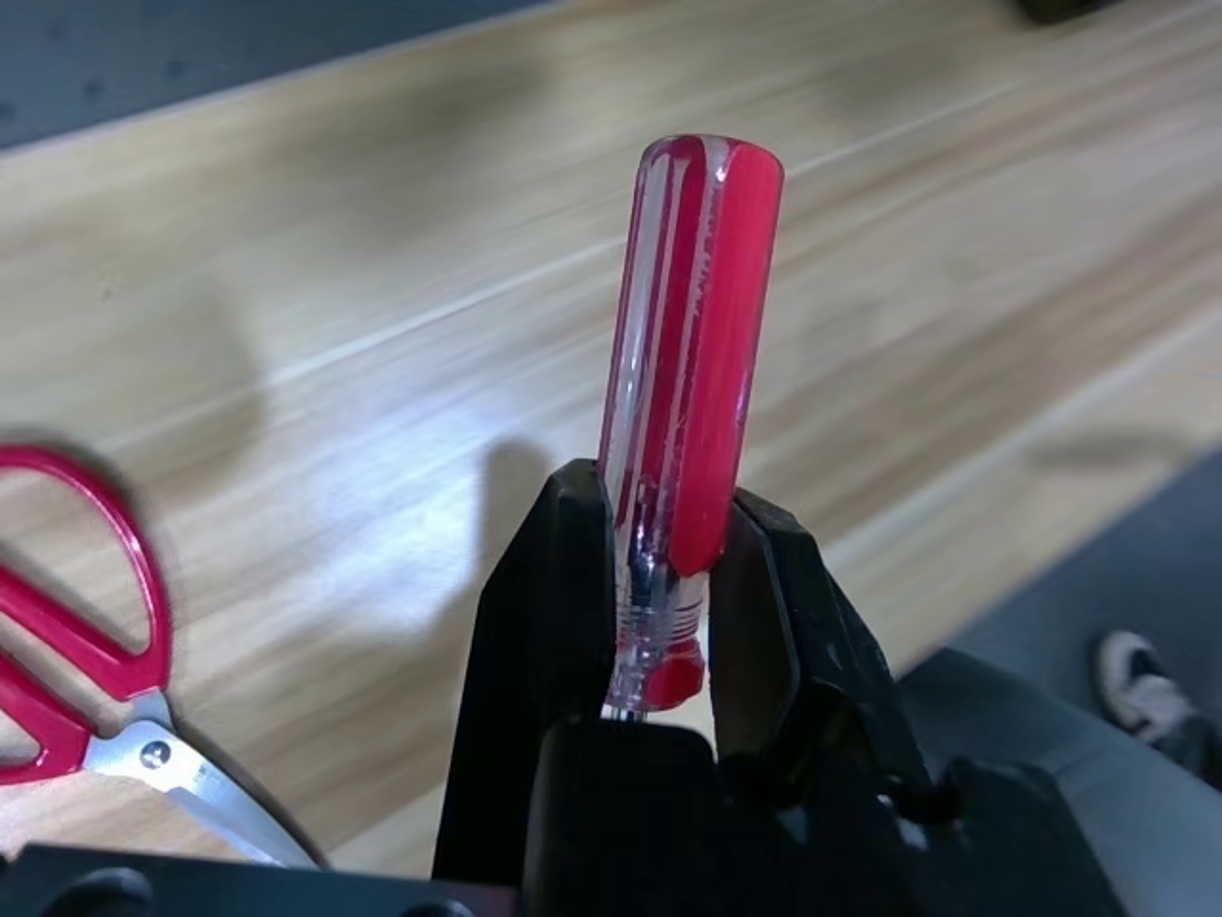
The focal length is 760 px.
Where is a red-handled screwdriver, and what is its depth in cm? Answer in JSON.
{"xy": [686, 363], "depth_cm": 10.3}
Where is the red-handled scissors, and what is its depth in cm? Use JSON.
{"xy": [79, 660], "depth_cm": 21.5}
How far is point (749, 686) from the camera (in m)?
0.09
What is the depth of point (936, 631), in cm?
27.0
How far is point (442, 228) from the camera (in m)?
0.27
